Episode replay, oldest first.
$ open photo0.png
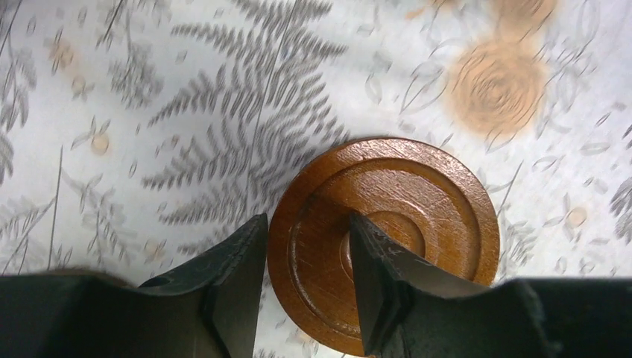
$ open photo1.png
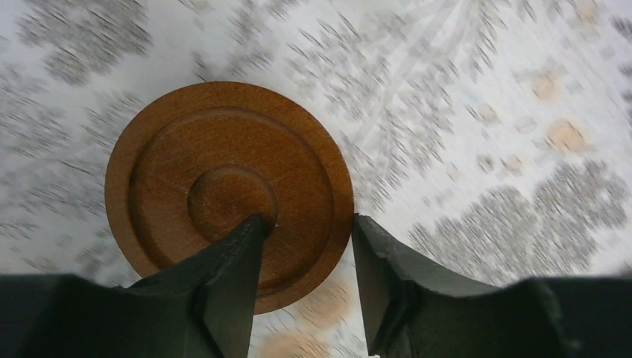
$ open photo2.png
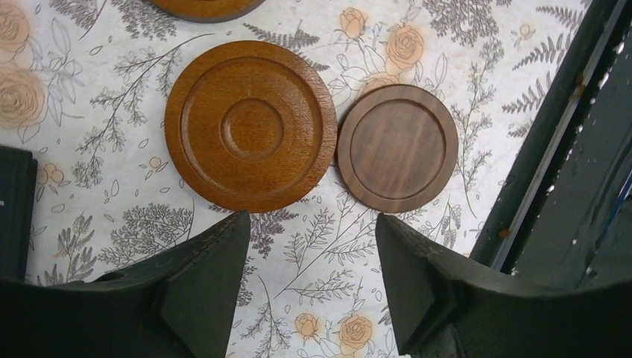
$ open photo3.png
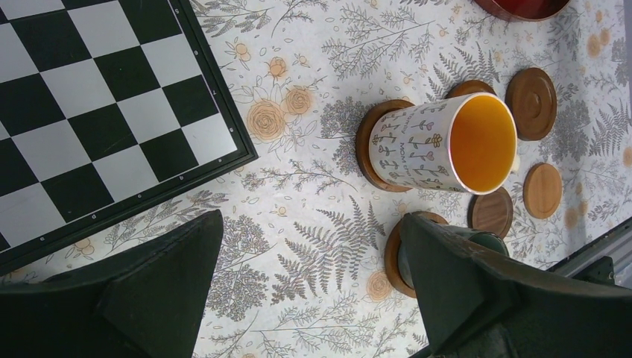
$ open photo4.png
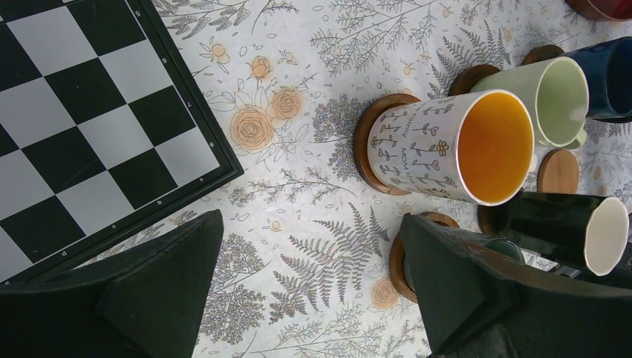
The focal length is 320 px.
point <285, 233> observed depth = 31.3 cm
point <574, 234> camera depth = 32.4 cm
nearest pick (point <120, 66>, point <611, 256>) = point <120, 66>
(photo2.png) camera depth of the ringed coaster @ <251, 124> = 21.0 cm
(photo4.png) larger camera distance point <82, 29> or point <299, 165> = point <299, 165>
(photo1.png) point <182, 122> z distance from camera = 13.4 cm
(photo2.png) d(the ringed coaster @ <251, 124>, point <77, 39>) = 11.8 cm
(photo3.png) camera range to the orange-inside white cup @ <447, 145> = 25.4 cm
